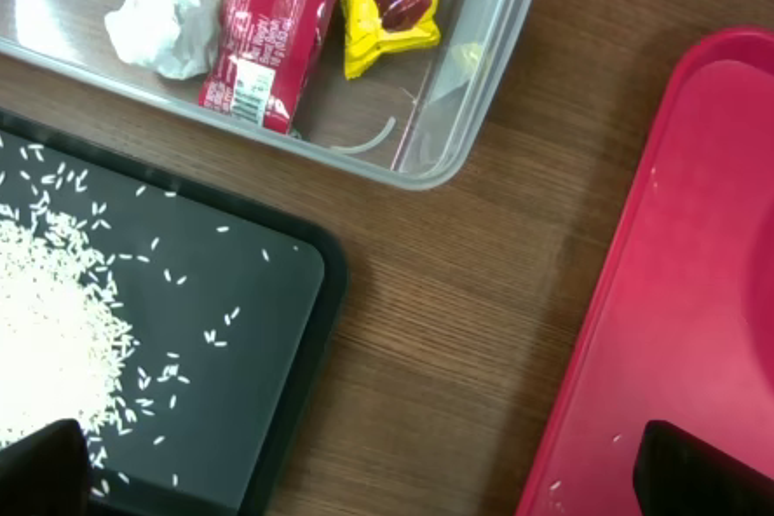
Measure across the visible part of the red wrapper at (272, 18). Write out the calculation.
Real size ≈ 4.6 cm
Endpoints: (226, 3), (323, 35)
Size in the image = √((323 − 226)² + (35 − 3)²) = 102 px
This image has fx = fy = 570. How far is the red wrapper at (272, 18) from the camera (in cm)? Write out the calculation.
Depth = focal length × real size ÷ size in the image = 570 × 4.6 ÷ 102 = 25.7 cm
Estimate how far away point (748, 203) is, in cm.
32.7
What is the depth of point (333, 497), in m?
0.31
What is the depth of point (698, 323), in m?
0.33
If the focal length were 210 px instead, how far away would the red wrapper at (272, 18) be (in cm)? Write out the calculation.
Depth = focal length × real size ÷ size in the image = 210 × 4.6 ÷ 102 = 9.5 cm
